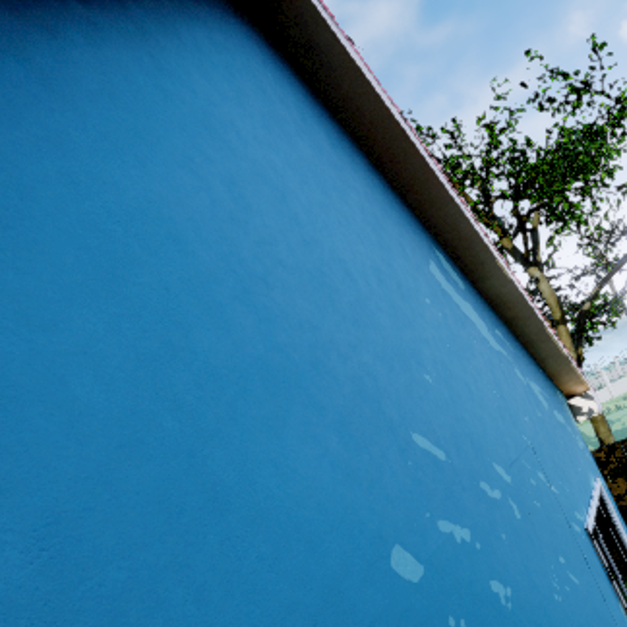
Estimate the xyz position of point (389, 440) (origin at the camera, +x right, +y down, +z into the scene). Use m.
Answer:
(0.32, 0.53, 2.51)

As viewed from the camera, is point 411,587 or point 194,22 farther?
point 194,22

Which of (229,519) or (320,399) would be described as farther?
(320,399)

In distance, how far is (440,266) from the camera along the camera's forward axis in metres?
4.84

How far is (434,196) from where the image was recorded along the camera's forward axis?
486 cm

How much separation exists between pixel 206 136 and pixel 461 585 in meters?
2.04

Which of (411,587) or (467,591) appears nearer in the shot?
(411,587)

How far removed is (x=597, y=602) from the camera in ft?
13.5

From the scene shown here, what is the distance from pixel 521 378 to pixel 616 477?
7.51m

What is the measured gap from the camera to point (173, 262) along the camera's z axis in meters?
1.88

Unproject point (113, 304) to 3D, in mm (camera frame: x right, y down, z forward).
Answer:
(-484, -10, 1569)

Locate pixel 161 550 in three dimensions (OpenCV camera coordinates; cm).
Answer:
(-32, 51, 128)

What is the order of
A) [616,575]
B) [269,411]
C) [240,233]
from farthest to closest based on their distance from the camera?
1. [616,575]
2. [240,233]
3. [269,411]

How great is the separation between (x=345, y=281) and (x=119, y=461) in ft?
5.93

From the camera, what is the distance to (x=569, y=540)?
4299mm

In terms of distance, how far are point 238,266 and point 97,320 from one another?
2.49ft

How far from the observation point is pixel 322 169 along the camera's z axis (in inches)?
137

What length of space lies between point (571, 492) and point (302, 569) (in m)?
4.32

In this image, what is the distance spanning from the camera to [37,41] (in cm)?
189

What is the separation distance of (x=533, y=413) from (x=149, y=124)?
4243 millimetres

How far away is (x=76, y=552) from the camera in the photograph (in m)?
1.12

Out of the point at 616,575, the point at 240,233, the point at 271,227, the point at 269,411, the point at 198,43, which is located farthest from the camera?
the point at 616,575

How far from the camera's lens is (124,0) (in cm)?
248
